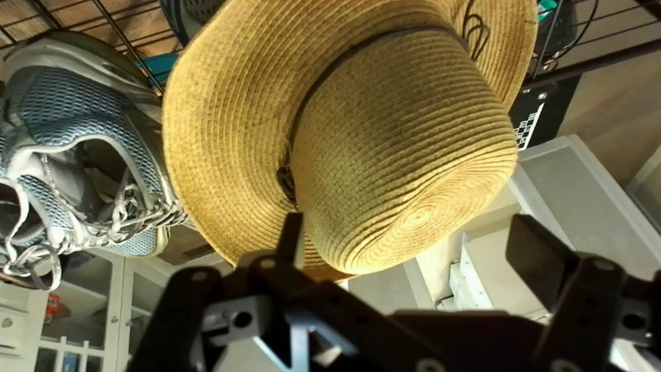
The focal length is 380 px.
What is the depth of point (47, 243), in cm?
31.0
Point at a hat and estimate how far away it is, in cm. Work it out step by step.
Location: (336, 119)
Endpoints: (163, 140), (514, 140)
Span in pixels = 514 - 163 = 351 px
Real span ≈ 21.1 cm
Distance from the camera = focal length × real span / span in pixels = 380 × 21.1 / 351 = 22.8 cm
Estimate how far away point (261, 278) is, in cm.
10.9
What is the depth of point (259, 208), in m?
0.31
